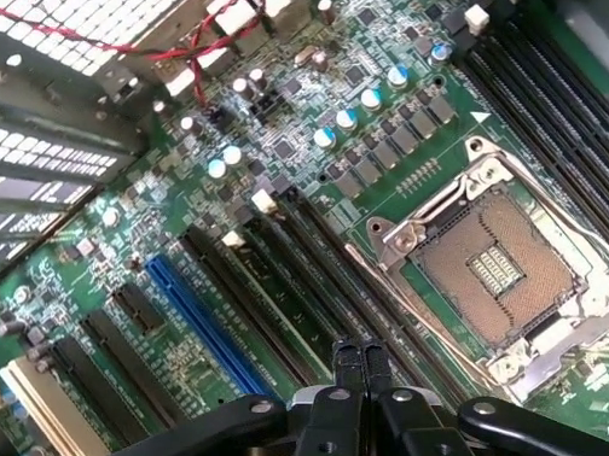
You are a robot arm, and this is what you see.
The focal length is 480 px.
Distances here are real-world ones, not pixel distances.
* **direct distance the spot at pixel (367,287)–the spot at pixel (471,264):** 4.6 centimetres
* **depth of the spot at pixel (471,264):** 20.4 centimetres
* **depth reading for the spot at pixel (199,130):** 22.0 centimetres
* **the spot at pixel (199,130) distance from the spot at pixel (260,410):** 14.9 centimetres
